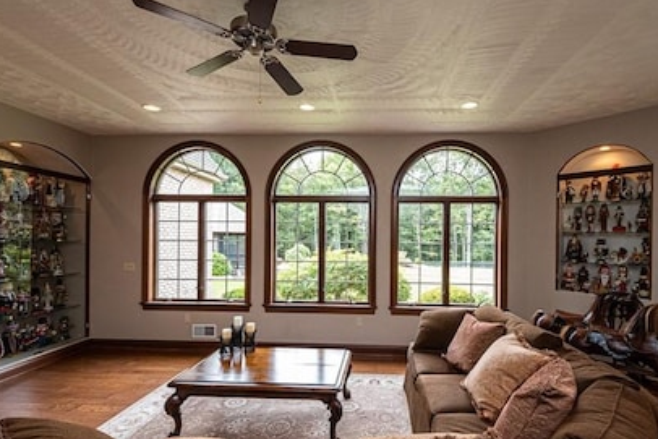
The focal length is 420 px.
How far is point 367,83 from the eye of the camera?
3558 millimetres

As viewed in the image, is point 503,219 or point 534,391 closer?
point 534,391

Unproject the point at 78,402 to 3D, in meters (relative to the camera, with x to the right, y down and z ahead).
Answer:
(-2.19, 1.62, 3.82)

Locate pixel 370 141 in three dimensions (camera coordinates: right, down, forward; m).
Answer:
(0.54, -0.96, 5.33)

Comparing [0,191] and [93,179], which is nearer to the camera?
[0,191]

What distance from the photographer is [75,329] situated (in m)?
5.66

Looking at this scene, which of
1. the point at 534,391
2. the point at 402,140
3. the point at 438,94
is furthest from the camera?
the point at 402,140

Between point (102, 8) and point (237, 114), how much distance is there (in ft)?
6.70

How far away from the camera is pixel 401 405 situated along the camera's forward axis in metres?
3.60

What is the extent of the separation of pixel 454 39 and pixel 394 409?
9.49 ft

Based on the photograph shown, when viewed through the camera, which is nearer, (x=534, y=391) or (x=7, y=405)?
(x=534, y=391)

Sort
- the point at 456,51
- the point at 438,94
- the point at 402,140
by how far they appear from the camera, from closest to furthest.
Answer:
the point at 456,51
the point at 438,94
the point at 402,140

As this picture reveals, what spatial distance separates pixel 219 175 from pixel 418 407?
157 inches

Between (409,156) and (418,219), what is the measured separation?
2.63 feet

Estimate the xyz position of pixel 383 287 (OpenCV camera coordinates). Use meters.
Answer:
(0.70, 0.86, 5.24)

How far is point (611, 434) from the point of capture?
1.20 meters

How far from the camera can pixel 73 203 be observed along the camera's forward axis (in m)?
5.73

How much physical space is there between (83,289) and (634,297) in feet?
20.8

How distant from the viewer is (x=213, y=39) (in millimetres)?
2822

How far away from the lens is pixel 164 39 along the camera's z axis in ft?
9.39

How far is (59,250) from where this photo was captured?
18.6ft

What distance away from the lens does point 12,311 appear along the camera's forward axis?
4846 millimetres

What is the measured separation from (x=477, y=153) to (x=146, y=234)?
4.34 meters
